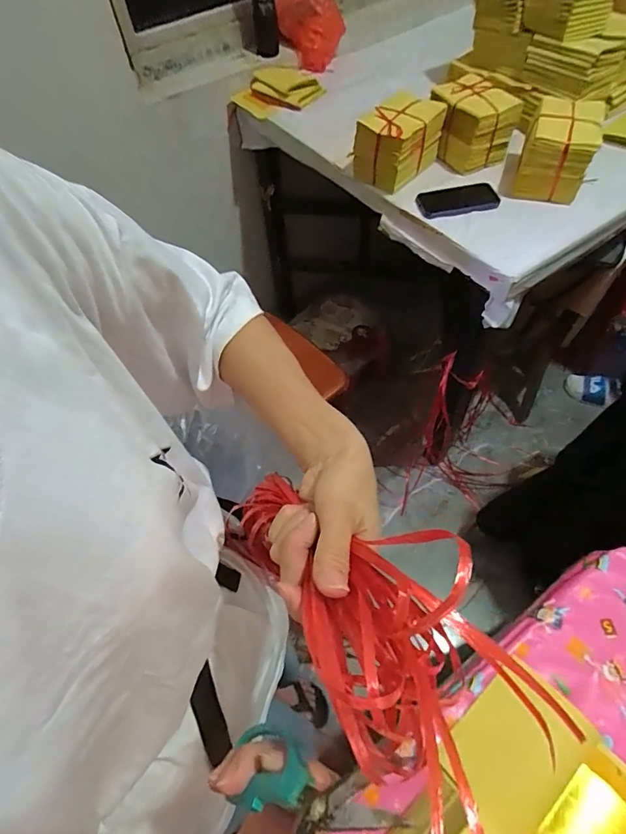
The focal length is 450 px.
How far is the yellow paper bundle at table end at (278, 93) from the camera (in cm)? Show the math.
Edges: (231, 102), (318, 80)
Actual size ≈ 24.8 cm
Size in the image = √((318 − 231)² + (102 − 80)²) = 90 px
Depth = focal length × actual size ÷ size in the image = 450 × 24.8 ÷ 90 = 124.0 cm
